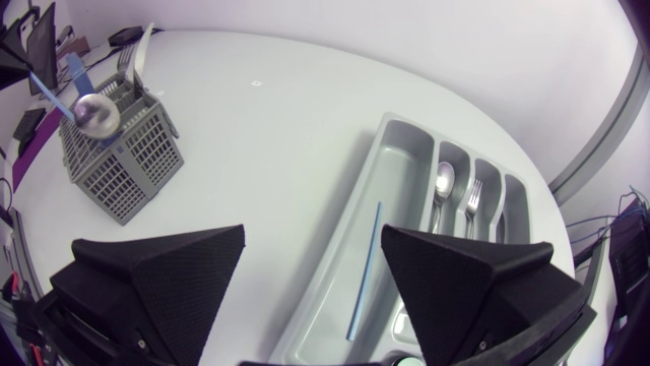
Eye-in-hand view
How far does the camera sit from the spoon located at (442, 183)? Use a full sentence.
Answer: Along the camera's viewing axis, the spoon located at (442, 183) is 0.30 metres out.
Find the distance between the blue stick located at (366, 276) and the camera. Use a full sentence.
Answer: From the viewpoint of this photo, the blue stick located at (366, 276) is 0.24 metres away.
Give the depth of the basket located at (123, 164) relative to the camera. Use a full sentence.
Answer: The basket located at (123, 164) sits 0.20 metres from the camera.
